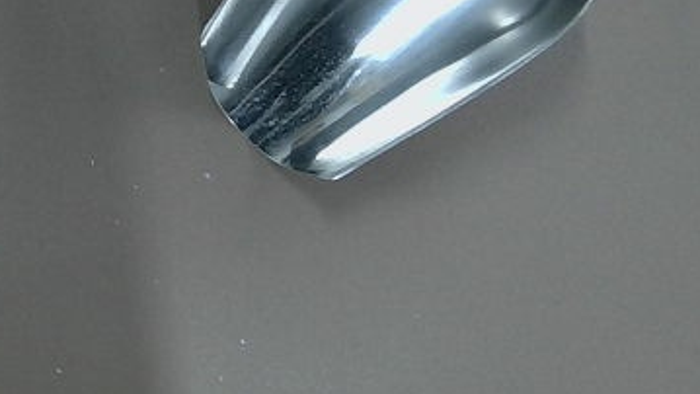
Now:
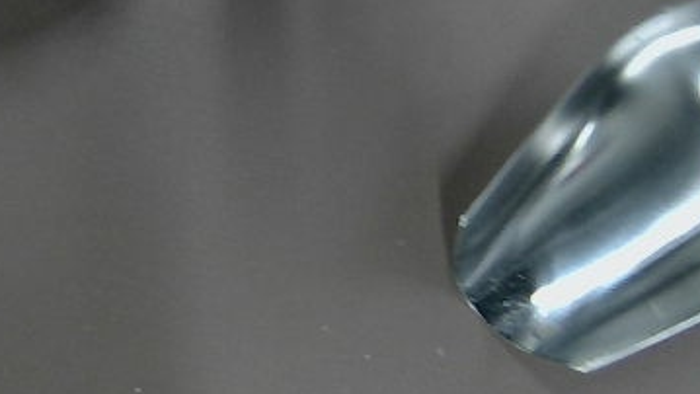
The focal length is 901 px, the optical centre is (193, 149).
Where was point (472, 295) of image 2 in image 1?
[230, 108]
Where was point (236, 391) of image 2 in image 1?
[9, 230]
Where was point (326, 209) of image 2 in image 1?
[85, 41]
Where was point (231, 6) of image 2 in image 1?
out of view
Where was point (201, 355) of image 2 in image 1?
out of view
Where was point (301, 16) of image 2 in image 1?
out of view
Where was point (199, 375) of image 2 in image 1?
out of view
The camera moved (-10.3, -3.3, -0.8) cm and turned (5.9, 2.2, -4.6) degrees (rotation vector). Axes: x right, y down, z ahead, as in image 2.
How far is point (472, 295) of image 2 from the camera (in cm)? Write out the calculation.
In image 1: (230, 108)
Lens distortion: small
With the camera's turn undone = (230, 108) rotated by (-5.9, -2.2, 4.6) degrees = (195, 202)
Parallax in x = 195 - 472 = -277 px
Pixels from centre = 195 - 193 = 2 px
Depth = (focal length · move right - pixels from centre · move ahead) / parallax = (901 · (-10.3) - 2 · (-0.8)) / (-277) = (-9280.3 - (-1.6)) / (-277) = -9278.7 / (-277) = 33.5 cm
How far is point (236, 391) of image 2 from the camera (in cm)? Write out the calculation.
In image 1: (9, 230)
Lens distortion: small
With the camera's turn undone = (9, 230) rotated by (-5.9, -2.2, 4.6) degrees = (-40, 309)
Parallax in x = -40 - 236 = -276 px
Pixels from centre = -40 - 193 = -233 px
Depth = (focal length · move right - pixels from centre · move ahead) / parallax = (901 · (-10.3) - (-233) · (-0.8)) / (-276) = (-9280.3 - 186.4) / (-276) = -9466.7 / (-276) = 34.3 cm
